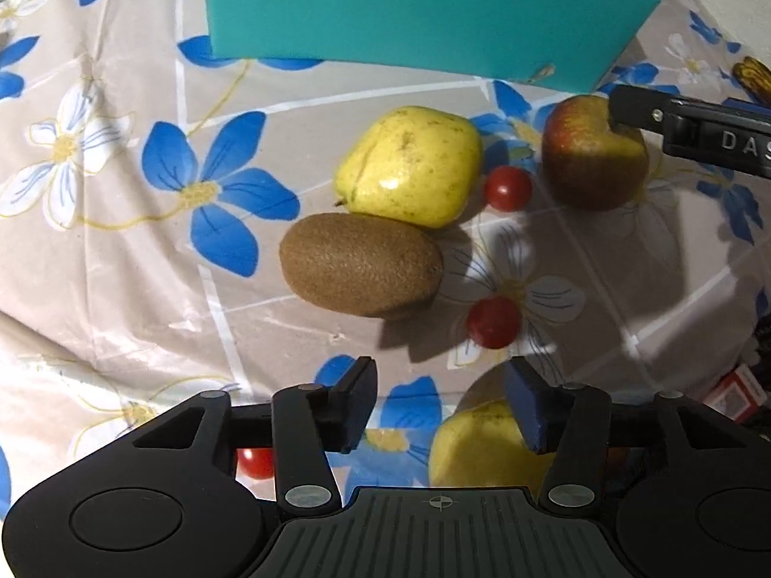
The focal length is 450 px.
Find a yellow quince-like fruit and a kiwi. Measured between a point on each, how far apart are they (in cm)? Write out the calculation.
Yellow quince-like fruit: pixel (412, 167), depth ≈ 18.9 cm
Kiwi: pixel (361, 265), depth ≈ 17.6 cm
Difference in the image plane ≈ 4.6 cm
Depth difference = 18.9 − 17.6 = 1.3 cm
Distance = √(difference in the image plane² + depth difference²) = √(4.6² + 1.3²) = 4.8 cm
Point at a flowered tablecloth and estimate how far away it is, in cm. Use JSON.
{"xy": [110, 235], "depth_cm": 18.5}
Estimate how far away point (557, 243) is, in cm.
25.7
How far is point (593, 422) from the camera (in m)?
0.082
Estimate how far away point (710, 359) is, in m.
0.257
